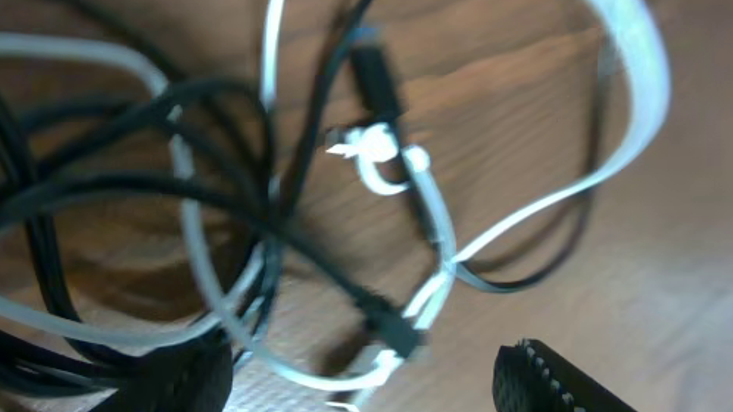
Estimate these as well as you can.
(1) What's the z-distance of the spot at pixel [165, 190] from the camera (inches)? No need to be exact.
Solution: The camera is 6in from the spot at pixel [165, 190].
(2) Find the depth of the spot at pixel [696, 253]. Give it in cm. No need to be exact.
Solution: About 28cm.
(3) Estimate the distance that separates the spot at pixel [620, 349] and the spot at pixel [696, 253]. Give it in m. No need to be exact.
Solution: Around 0.09m.
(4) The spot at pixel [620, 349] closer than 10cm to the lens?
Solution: No
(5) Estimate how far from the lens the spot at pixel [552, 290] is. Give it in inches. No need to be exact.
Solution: 9in from the camera.
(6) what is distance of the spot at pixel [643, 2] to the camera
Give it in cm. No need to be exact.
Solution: That's 27cm.
